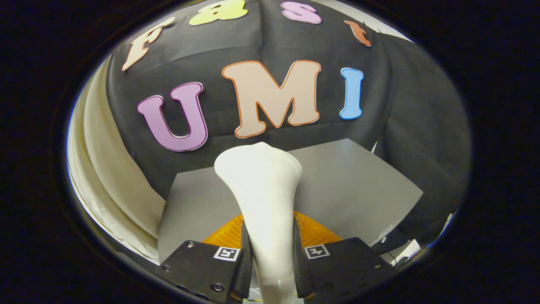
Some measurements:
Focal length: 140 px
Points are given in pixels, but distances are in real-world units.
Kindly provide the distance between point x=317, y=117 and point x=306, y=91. 126 mm
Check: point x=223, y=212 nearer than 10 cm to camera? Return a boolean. false
